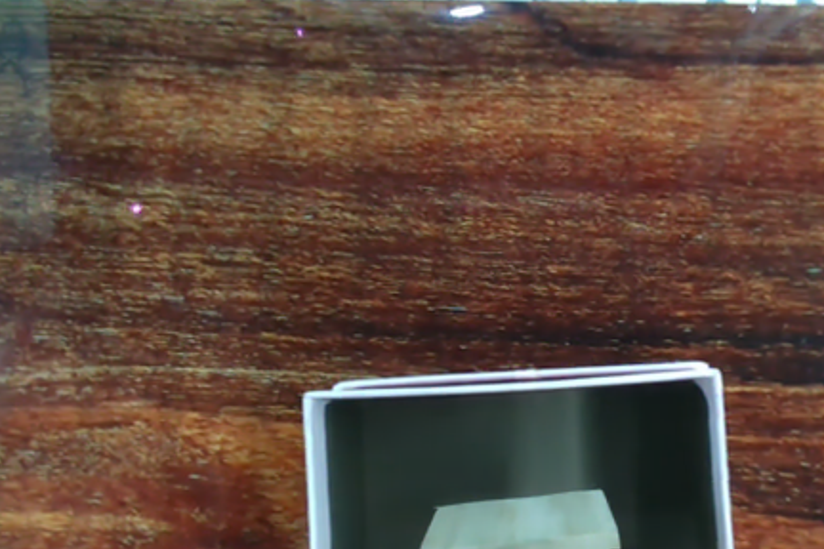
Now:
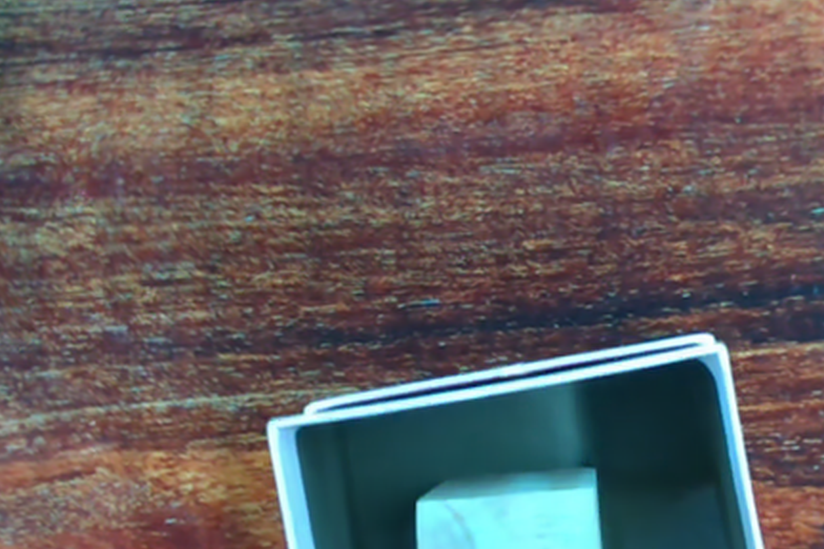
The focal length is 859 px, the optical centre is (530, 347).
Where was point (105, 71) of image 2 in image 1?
[200, 75]
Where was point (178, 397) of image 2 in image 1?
[219, 366]
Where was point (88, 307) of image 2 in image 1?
[152, 277]
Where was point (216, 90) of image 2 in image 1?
[295, 104]
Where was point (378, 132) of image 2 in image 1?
[432, 156]
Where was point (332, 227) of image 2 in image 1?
[380, 233]
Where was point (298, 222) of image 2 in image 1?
[350, 225]
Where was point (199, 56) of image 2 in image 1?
[284, 73]
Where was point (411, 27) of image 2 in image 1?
[472, 71]
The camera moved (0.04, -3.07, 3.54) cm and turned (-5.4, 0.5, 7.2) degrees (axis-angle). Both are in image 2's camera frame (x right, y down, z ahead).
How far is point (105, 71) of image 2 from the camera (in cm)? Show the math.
Same point in image 1: (200, 75)
Lens distortion: small
With the camera's turn undone = (200, 75) rotated by (5.4, -0.5, -7.2) degrees = (142, 28)
Parallax in y = 28 - 71 = -43 px
Pixels from centre = 28 - 347 = -319 px
Depth = (focal length × move down - pixels from centre × move ahead) / parallax = (859 × (-3.07) - (-319) × 3.54) / (-43) = (-2637.13 - (-1129.26)) / (-43) = -1507.87 / (-43) = 35.1 cm
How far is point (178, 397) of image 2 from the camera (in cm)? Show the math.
Same point in image 1: (219, 366)
Lens distortion: small
With the camera's turn undone = (219, 366) rotated by (5.4, -0.5, -7.2) degrees = (210, 325)
Parallax in y = 325 - 397 = -72 px
Pixels from centre = 325 - 347 = -22 px
Depth = (focal length × move down - pixels from centre × move ahead) / parallax = (859 × (-3.07) - (-22) × 3.54) / (-72) = (-2637.13 - (-77.88)) / (-72) = -2559.25 / (-72) = 35.5 cm
